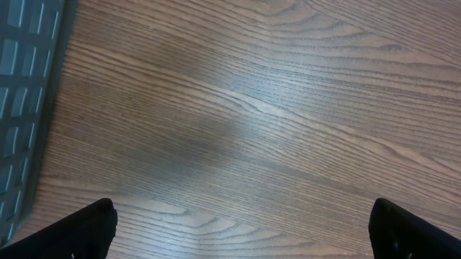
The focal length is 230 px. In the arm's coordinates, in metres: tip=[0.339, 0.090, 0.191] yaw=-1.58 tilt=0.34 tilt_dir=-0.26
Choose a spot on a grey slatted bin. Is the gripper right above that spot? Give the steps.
Grey slatted bin: at (36, 20)
Spot straight below the gripper: (216, 137)
Gap right in the image ~ -0.150 m
Gap up in the image ~ 0.110 m
Image right, in the arm's axes = (cos(yaw), sin(yaw)) = (cos(-1.58), sin(-1.58)) = (-0.009, -1.000)
Image up, in the arm's axes = (-sin(yaw), cos(yaw)) = (1.000, -0.009)
Move = gap right * image right + gap up * image up = -0.150 * (-0.009, -1.000) + 0.110 * (1.000, -0.009) = (0.111, 0.149) m
Target = tip + move = (0.339, 0.090) + (0.111, 0.149) = (0.450, 0.239) m
Length of the move = sqrt(0.111**2 + 0.149**2) = 0.186 m
Lined up (within 0.02 m)? 0.186 >= 0.02, so no
